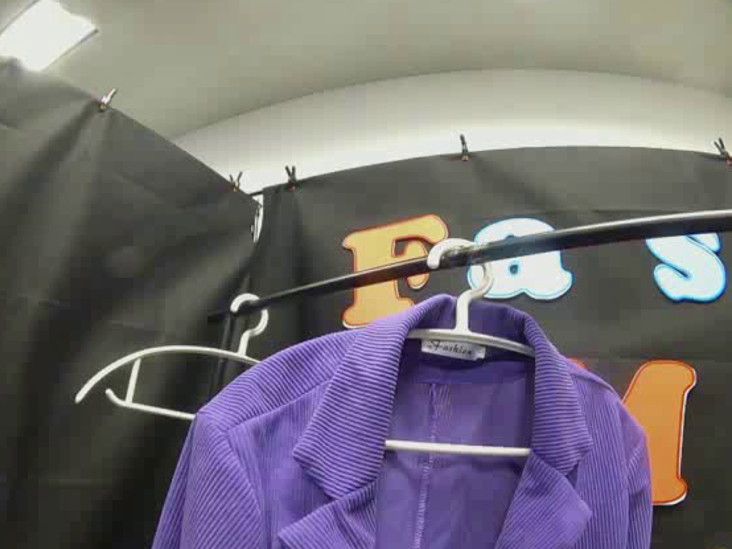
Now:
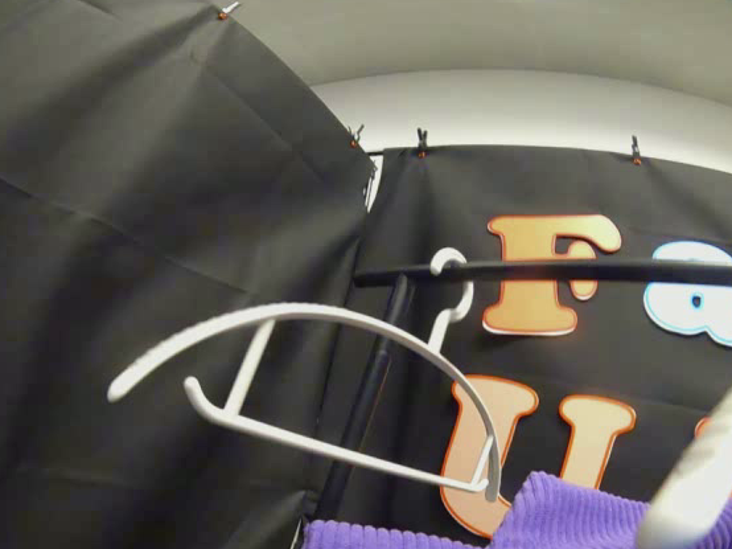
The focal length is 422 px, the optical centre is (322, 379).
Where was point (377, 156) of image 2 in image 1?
[258, 196]
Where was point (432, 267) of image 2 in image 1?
[234, 308]
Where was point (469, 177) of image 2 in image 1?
[329, 203]
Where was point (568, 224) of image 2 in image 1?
[405, 228]
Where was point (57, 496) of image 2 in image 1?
[56, 497]
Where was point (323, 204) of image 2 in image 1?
[215, 249]
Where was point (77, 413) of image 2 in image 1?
[59, 436]
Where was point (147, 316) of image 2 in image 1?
[94, 362]
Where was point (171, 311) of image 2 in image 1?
[110, 355]
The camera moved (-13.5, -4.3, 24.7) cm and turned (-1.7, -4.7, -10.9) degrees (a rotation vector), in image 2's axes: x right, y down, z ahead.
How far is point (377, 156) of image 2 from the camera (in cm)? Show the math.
Same point in image 1: (258, 196)
Lens distortion: too large to triangulate
Estimated depth ≈ 108.6 cm
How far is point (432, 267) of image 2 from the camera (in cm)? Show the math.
Same point in image 1: (234, 308)
Lens distortion: too large to triangulate
Estimated depth ≈ 31.0 cm
